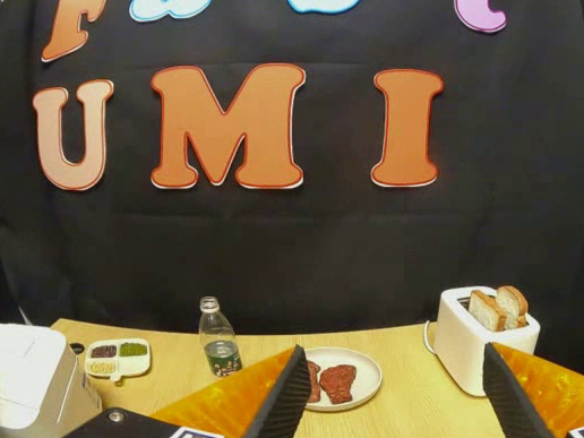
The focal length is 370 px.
Q1. what's the real distance point (574,293) to point (163,200)
A1. approx. 120.6 cm

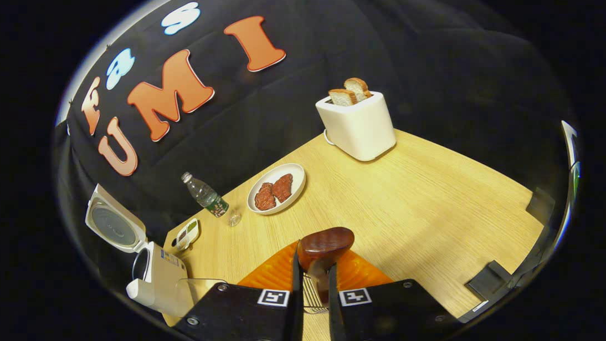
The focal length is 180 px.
Q2. what's the real distance the white toaster at (355,124) to the small condiment dish at (185,233)
A2. approx. 78.0 cm

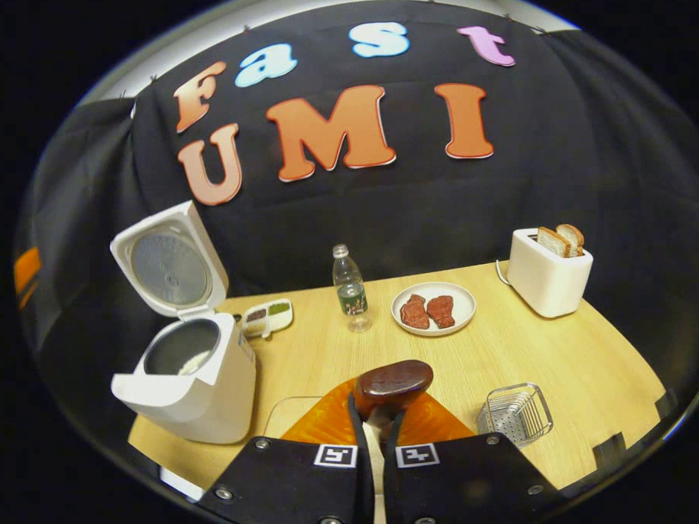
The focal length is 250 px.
Q3. what's the real distance the white toaster at (549,274) to the wooden spoon at (393,382)
A3. approx. 49.4 cm

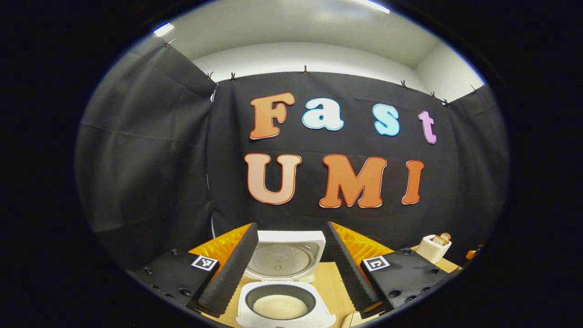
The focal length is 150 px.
Q4. what's the real distance point (326,156) to point (299,218)
A4. approx. 40.9 cm

